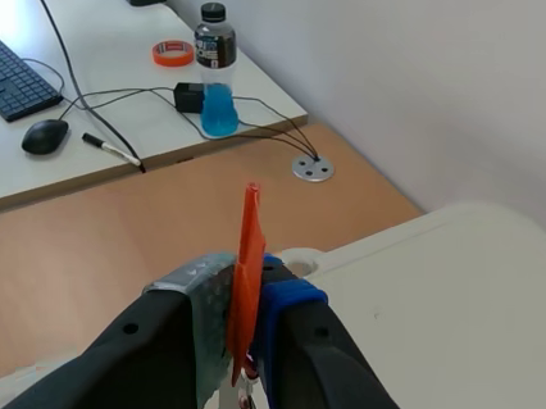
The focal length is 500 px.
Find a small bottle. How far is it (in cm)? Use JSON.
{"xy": [214, 36], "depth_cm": 80.6}
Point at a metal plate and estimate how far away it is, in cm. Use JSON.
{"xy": [312, 171], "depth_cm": 90.0}
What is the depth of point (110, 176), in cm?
86.7
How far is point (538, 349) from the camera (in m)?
0.40
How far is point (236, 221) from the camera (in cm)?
80.3
